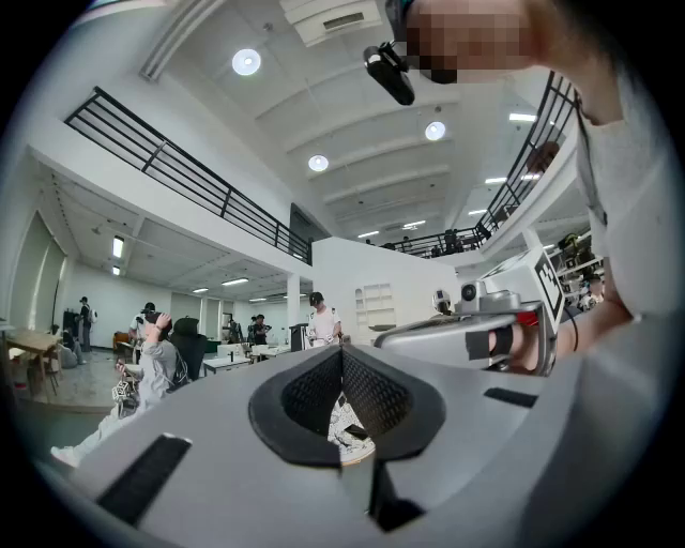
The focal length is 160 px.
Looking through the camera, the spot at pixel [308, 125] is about 353.3 cm away.
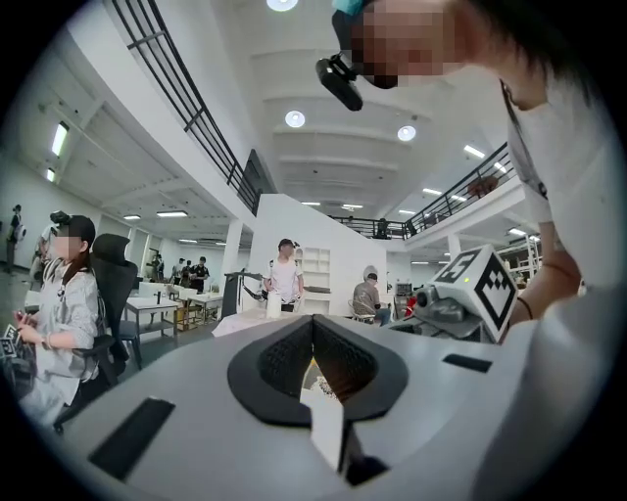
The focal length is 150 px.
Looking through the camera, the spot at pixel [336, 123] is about 393.9 cm away.
